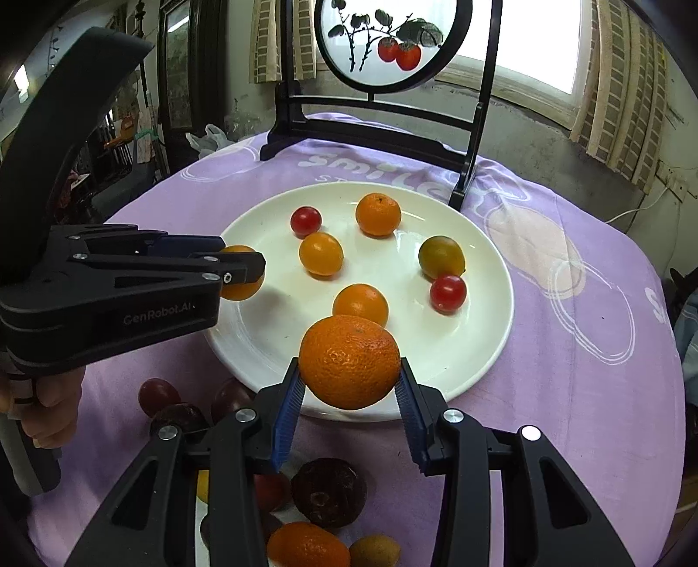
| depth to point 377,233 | 26.0 centimetres. |
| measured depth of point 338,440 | 15.0 centimetres. |
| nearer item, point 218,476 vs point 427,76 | Point 218,476. |
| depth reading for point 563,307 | 21.4 centimetres. |
